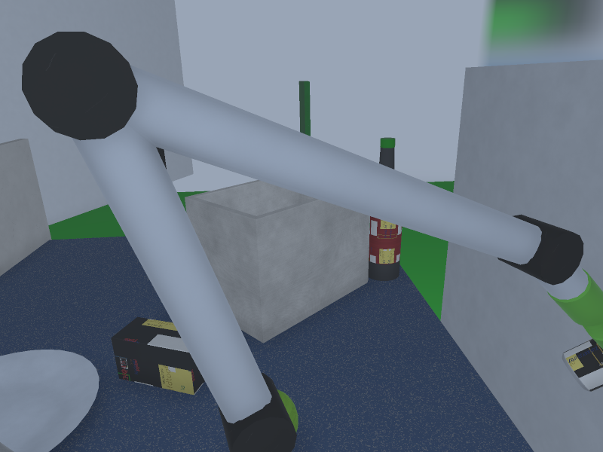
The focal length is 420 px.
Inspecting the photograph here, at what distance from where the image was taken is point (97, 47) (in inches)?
8.33

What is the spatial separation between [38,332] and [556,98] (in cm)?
104.5

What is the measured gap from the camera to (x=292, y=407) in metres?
0.498

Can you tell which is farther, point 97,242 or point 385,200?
point 97,242

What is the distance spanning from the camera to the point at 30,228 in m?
1.117

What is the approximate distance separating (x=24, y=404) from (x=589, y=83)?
3.286 ft

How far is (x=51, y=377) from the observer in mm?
629

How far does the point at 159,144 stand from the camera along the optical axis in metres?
0.253

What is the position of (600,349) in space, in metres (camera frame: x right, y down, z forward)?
(0.370, 0.153, 0.524)

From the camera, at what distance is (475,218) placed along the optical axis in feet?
1.152

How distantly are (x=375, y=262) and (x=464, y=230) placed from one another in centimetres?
56.5

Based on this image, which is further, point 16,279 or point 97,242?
point 97,242

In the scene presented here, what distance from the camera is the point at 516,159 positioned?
3.060 feet

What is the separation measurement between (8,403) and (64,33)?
58.7cm

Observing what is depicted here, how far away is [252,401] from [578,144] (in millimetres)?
728

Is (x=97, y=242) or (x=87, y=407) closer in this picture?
(x=87, y=407)

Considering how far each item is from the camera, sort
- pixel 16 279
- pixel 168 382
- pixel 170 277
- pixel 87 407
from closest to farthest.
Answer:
pixel 170 277 < pixel 87 407 < pixel 168 382 < pixel 16 279

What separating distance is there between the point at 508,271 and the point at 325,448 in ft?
2.233

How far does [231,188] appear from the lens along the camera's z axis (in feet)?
2.720

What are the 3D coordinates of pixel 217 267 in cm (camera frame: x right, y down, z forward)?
(-15.0, 7.3, 75.3)

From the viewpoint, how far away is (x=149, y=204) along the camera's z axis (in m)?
0.252

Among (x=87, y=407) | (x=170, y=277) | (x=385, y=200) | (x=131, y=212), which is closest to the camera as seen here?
(x=131, y=212)

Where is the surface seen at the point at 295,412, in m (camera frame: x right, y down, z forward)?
(-0.007, 0.220, 0.499)
